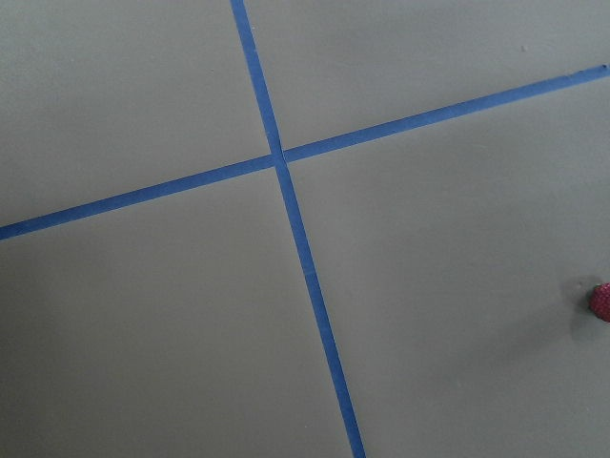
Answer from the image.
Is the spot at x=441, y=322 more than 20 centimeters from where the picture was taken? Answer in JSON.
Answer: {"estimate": true}
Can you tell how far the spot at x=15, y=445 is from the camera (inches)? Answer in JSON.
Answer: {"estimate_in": 13.9}
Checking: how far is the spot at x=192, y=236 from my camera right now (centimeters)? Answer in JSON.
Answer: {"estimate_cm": 34.6}
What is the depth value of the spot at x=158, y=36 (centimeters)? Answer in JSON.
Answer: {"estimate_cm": 33.9}
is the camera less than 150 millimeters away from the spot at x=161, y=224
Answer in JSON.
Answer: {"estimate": false}
